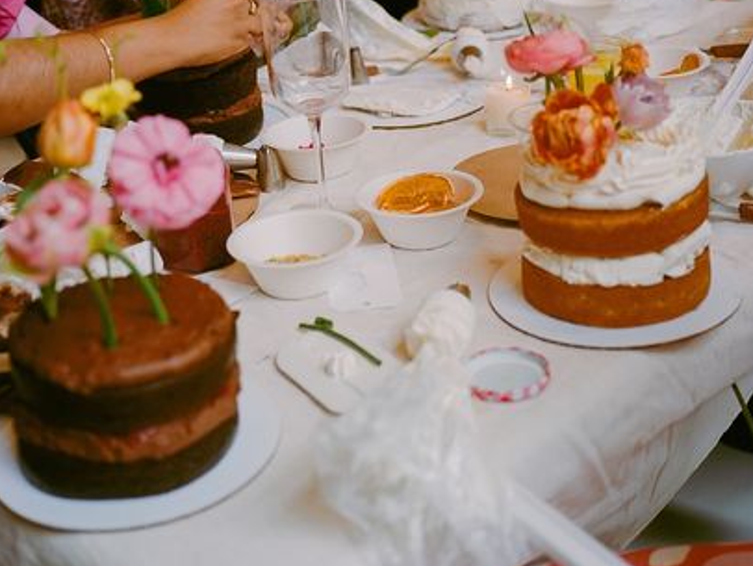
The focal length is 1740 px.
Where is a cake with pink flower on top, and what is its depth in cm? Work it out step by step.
Pixel: (125, 331)
Endpoints: (114, 494), (136, 123)
Span in the image = sqrt((136 - 114)^2 + (494 - 123)^2) = 372 px
Actual span ≈ 26.1 cm
Depth = focal length * actual span / span in the image = 1740 * 26.1 / 372 = 122.1 cm
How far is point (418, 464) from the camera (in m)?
1.186
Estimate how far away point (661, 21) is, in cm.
212.2
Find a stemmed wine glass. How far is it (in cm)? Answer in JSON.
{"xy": [308, 56], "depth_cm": 162.5}
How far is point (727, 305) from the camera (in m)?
1.425
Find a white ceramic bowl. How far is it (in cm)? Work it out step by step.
Pixel: (295, 242)
Endpoints: (234, 258), (360, 238)
Span in the image = sqrt((360 - 234)^2 + (258 - 238)^2) = 128 px
Actual span ≈ 11.2 cm
Depth = focal length * actual span / span in the image = 1740 * 11.2 / 128 = 152.2 cm
